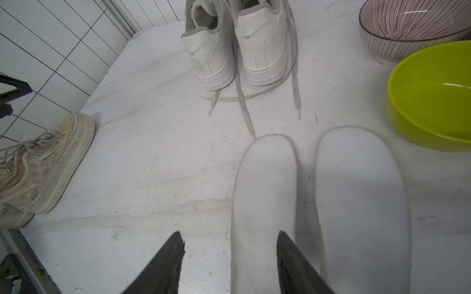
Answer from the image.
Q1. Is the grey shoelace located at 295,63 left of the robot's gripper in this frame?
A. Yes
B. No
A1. B

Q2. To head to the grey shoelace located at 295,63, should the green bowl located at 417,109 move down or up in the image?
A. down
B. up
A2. B

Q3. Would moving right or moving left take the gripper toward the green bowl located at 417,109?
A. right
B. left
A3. A

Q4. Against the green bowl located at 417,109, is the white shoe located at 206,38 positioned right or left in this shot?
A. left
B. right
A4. A

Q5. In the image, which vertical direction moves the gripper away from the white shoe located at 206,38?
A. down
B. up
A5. A

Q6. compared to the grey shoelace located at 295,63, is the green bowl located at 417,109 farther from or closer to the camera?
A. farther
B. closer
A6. B

